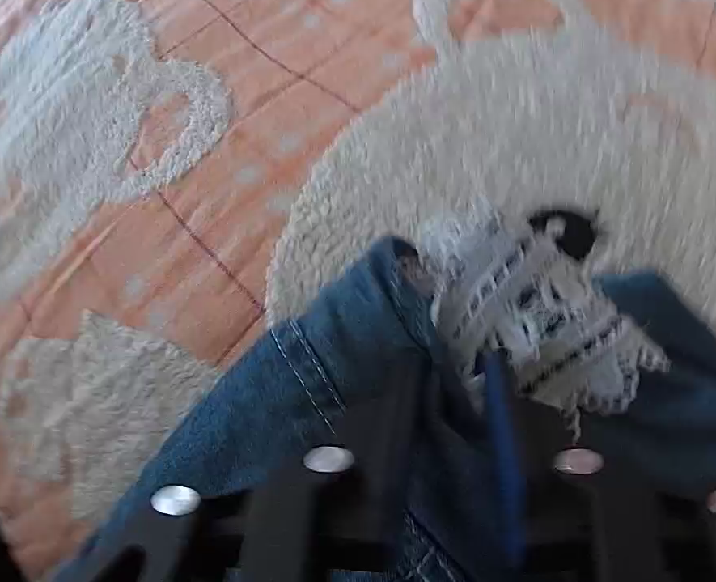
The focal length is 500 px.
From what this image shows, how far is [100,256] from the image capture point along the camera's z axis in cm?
18.6

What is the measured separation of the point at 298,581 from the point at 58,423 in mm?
156

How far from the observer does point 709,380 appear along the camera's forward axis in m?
0.114

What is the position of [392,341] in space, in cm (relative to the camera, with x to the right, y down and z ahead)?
(0.8, 1.2, 11.8)

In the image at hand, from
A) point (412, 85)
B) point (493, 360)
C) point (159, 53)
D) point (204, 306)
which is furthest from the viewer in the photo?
point (159, 53)

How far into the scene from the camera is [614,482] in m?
0.066

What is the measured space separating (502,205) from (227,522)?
5.60 inches

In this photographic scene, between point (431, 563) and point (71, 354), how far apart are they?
0.504ft

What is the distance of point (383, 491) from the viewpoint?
7.3cm

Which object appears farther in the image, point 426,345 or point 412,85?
point 412,85

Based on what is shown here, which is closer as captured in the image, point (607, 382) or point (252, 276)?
point (607, 382)

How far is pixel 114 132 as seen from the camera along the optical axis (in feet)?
0.695

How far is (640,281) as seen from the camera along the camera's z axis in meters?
0.134

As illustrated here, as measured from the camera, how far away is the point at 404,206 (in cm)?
17.6

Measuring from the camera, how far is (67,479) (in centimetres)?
15.8

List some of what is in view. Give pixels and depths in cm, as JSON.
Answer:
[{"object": "pants", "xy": [303, 393], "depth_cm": 11.8}]

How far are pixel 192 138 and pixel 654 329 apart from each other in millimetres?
192

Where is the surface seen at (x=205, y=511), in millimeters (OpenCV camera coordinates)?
(-26, 35, 72)
